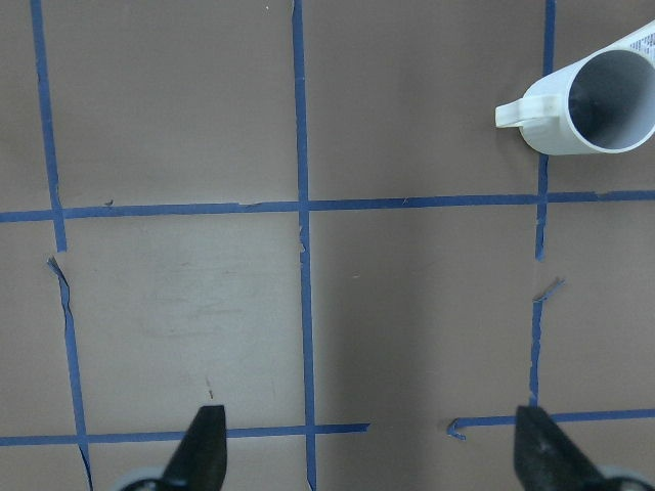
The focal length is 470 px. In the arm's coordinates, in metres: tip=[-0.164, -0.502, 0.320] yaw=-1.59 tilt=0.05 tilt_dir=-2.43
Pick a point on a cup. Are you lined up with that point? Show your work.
Cup: at (592, 106)
Where the gripper would land: (333, 259)
Error right in the picture: about 0.251 m
Error up in the picture: about 0.148 m
Picture right, in the arm's axes = (cos(yaw), sin(yaw)) = (cos(-1.59), sin(-1.59)) = (-0.019, -1.000)
Picture up, in the arm's axes = (-sin(yaw), cos(yaw)) = (1.000, -0.019)
Move = error right * picture right + error up * picture up = 0.251 * (-0.019, -1.000) + 0.148 * (1.000, -0.019) = (0.143, -0.254) m
New position = tip + move = (-0.164, -0.502) + (0.143, -0.254) = (-0.021, -0.756) m
Distance to move = sqrt(0.143^2 + (-0.254)^2) = 0.291 m
Lined up (within 0.02 m)? 0.291 >= 0.02, so no
